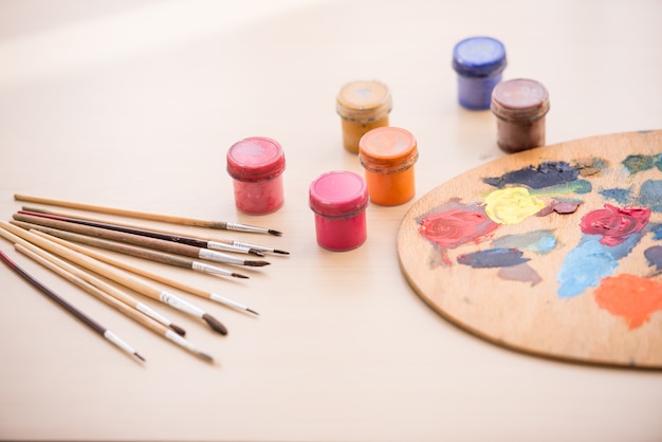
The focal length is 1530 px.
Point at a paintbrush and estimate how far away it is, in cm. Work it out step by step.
Location: (163, 234)
Edges: (21, 210), (288, 253)
Size in the image = √((288 - 21)² + (253 - 210)²) = 270 px
Real size ≈ 15.2 cm
Distance from the camera = focal length × real size / size in the image = 1530 × 15.2 / 270 = 86.1 cm
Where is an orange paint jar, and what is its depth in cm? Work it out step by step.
Location: (389, 164)
Edges: (385, 127), (392, 204)
Size in the image = √((392 - 385)² + (204 - 127)²) = 77 px
Real size ≈ 4.5 cm
Distance from the camera = focal length × real size / size in the image = 1530 × 4.5 / 77 = 89.4 cm
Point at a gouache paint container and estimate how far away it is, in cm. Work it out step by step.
Location: (339, 209)
Edges: (336, 171), (342, 250)
Size in the image = √((342 - 336)² + (250 - 171)²) = 79 px
Real size ≈ 4.4 cm
Distance from the camera = focal length × real size / size in the image = 1530 × 4.4 / 79 = 85.2 cm
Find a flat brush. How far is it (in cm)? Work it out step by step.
Location: (149, 217)
Edges: (14, 198), (280, 234)
Size in the image = √((280 - 14)² + (234 - 198)²) = 268 px
Real size ≈ 15.5 cm
Distance from the camera = focal length × real size / size in the image = 1530 × 15.5 / 268 = 88.5 cm
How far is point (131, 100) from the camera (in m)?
1.019
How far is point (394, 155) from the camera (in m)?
0.880
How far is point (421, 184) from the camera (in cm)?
91.5
